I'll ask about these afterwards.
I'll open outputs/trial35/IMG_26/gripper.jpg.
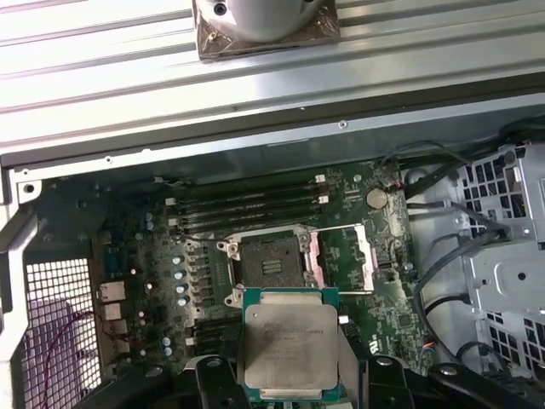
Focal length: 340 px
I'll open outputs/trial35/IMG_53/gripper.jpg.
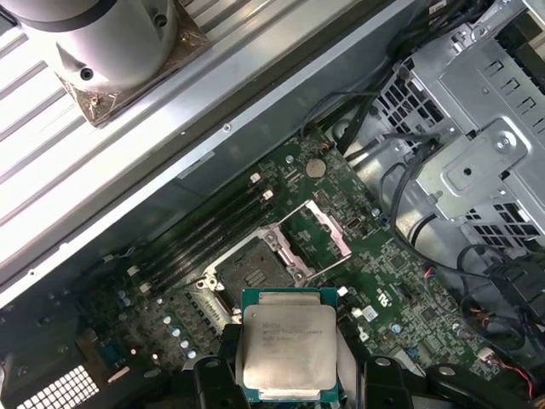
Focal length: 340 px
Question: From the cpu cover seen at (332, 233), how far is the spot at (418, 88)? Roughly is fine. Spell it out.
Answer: Fifteen centimetres.

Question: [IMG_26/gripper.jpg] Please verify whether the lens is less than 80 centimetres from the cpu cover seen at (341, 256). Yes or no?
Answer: Yes.

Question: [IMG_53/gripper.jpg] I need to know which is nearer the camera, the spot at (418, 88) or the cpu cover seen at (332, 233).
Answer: The spot at (418, 88).

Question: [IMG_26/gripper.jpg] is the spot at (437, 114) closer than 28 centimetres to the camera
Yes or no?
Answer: Yes.

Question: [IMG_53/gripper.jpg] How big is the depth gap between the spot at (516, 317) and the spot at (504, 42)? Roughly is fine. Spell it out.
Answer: Five centimetres.

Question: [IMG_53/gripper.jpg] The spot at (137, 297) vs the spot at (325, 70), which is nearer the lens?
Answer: The spot at (325, 70).

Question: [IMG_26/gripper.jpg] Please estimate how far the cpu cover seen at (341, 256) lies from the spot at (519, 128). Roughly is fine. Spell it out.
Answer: Nineteen centimetres.

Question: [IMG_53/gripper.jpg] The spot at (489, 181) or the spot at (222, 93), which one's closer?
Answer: The spot at (489, 181).

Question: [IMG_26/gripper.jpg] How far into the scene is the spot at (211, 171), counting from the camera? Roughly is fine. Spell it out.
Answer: Thirty-one centimetres.

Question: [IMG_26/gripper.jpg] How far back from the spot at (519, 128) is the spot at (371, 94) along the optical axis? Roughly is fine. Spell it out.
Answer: Nine centimetres.

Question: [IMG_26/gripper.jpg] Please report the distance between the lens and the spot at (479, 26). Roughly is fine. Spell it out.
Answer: Thirty-seven centimetres.

